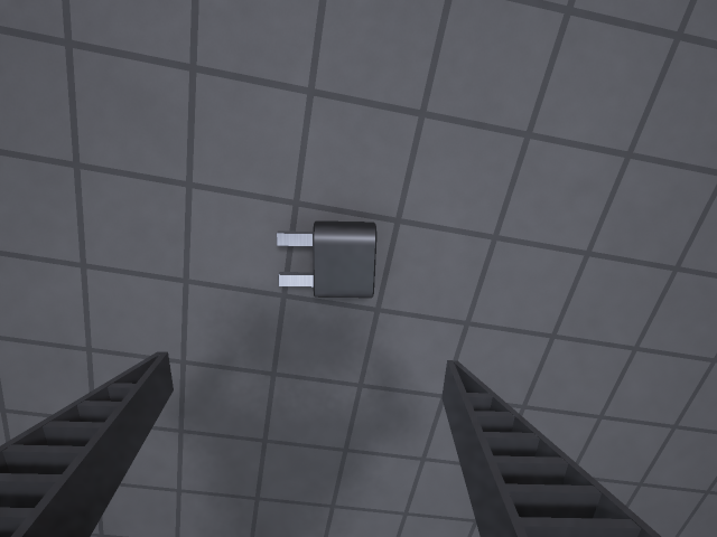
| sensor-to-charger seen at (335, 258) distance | 20.1 cm |
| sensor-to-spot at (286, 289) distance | 22.8 cm |
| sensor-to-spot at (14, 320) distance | 23.0 cm |
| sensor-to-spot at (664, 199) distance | 21.5 cm |
